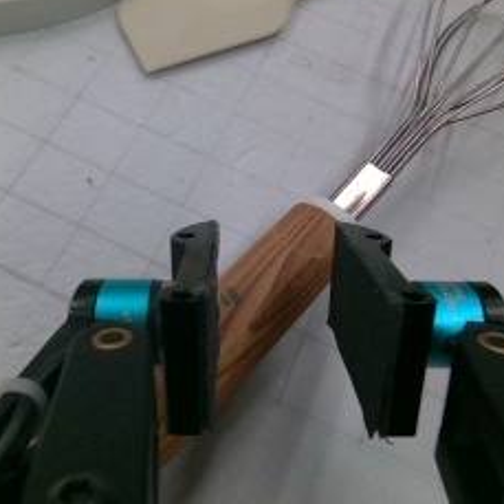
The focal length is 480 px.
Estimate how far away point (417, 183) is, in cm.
15.8
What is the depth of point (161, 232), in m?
0.140
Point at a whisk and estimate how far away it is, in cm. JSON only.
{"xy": [461, 91], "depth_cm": 17.7}
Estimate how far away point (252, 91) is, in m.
0.164
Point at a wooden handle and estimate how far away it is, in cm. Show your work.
Location: (271, 282)
Endpoints: (227, 271), (289, 324)
Apparent size = √((289 − 227)² + (324 − 271)²) = 82 px
True size ≈ 1.9 cm
Distance from the camera = focal length × true size / apparent size = 480 × 1.9 / 82 = 11.1 cm
